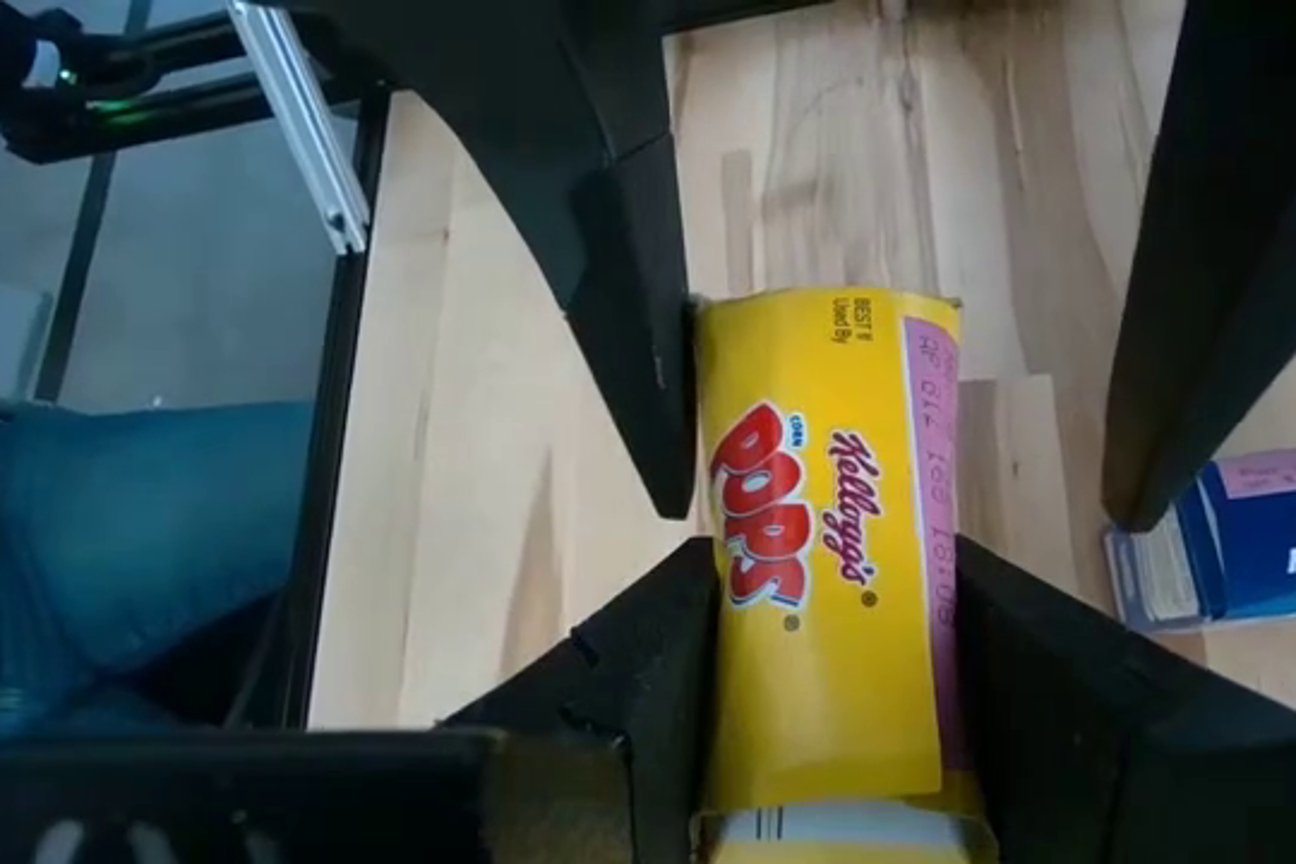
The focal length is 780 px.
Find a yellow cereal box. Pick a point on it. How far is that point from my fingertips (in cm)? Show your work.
Where the fingertips would meet: pixel (836, 567), depth ≈ 10.9 cm
Yellow cereal box: pixel (829, 361), depth ≈ 9.6 cm
Ahead = object depth - fingertip depth = 9.6 - 10.9 = -1.3 cm
Right of the fingertips ≈ -0.2 cm
Down from the fingertips ≈ -2.7 cm
Distance = √(ahead² + right² + down²) = √((-1.3)² + (-0.2)² + (-2.7)²) = 3.0 cm
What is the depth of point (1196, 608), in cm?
19.7
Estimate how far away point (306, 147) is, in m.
0.427
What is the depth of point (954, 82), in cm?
38.5
